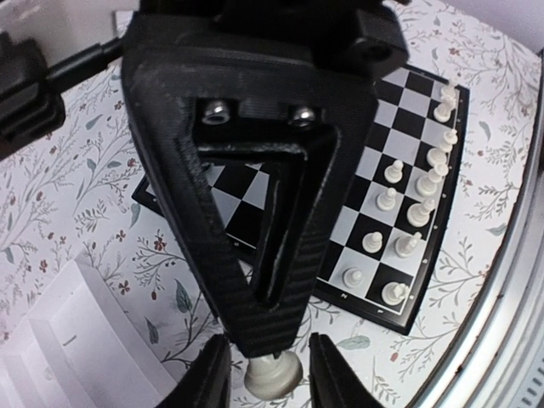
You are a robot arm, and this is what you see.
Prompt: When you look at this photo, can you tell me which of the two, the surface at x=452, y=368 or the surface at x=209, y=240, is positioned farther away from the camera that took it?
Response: surface at x=452, y=368

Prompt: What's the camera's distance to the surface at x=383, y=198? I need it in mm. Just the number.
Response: 227

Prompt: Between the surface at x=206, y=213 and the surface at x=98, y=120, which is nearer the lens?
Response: surface at x=206, y=213

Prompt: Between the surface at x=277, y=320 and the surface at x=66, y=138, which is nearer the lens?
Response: surface at x=277, y=320

